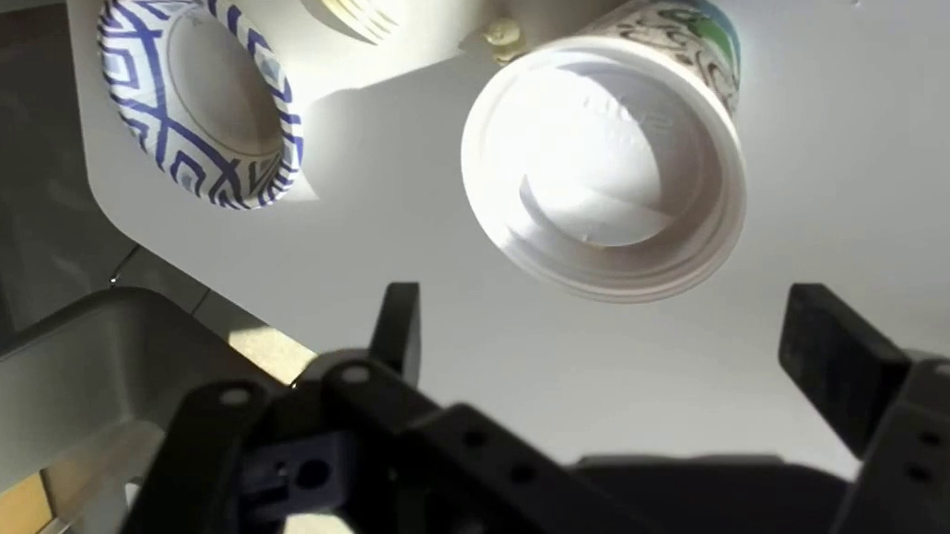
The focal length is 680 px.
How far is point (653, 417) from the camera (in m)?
0.44
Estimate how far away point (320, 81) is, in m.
0.40
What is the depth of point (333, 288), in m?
0.51
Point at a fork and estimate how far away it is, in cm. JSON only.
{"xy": [345, 1], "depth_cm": 35.2}
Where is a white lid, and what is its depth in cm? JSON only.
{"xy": [604, 171], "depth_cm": 22.6}
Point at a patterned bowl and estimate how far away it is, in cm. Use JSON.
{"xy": [203, 98], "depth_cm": 45.3}
